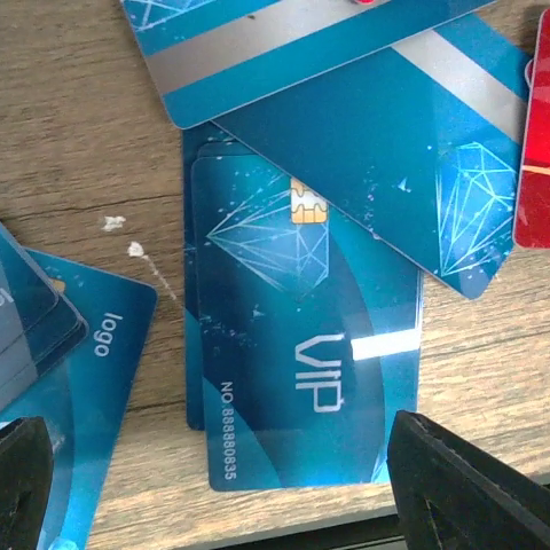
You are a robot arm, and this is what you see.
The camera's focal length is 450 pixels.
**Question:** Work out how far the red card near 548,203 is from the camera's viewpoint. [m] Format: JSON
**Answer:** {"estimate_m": 0.105}

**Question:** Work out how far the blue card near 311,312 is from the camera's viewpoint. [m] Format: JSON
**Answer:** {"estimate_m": 0.110}

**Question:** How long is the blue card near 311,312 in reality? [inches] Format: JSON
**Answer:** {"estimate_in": 3.0}

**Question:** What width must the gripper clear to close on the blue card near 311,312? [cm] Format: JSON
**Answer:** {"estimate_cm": 5.5}

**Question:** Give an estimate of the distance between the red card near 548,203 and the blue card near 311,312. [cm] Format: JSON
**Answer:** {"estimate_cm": 6.2}

